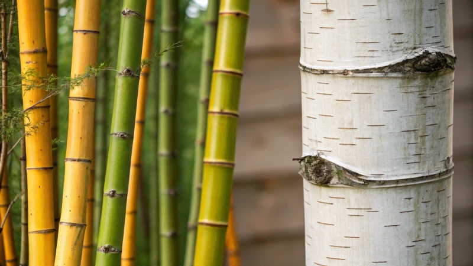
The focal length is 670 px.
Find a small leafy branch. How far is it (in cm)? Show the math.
Location: (158, 55)
Endpoints: (139, 69), (182, 41)
Size in pixels = sqrt((182 - 139)^2 + (69 - 41)^2) = 51 px
Physical size: about 7.8 cm
Distance from the camera = focal length * physical size / size in pixels = 670 * 7.8 / 51 = 102.5 cm
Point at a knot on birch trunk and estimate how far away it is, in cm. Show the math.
Location: (433, 61)
Endpoints: (412, 64), (455, 61)
Size in pixels = sqrt((455 - 412)^2 + (64 - 61)^2) = 43 px
Physical size: about 5.6 cm
Distance from the camera = focal length * physical size / size in pixels = 670 * 5.6 / 43 = 87.3 cm
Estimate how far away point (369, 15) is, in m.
0.886
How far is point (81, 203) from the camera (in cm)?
101.2
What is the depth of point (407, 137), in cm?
89.6
